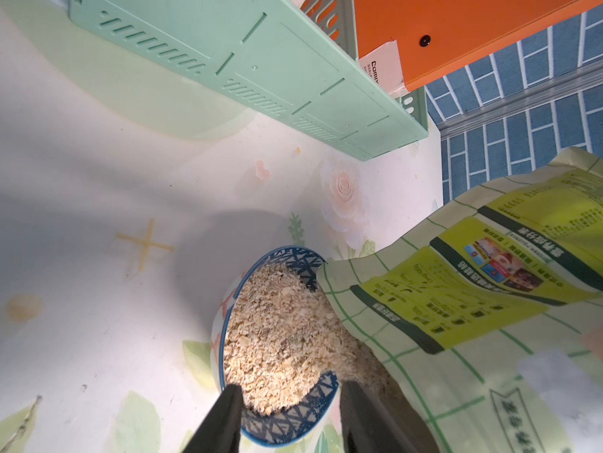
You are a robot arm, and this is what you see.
How far is the bowl from me, looking through this camera? It may not be in the frame, in which case answer missing.
Roughly 16.0 cm.
Please report the distance between the lens and the spot at x=295, y=190.
Roughly 26.4 cm.
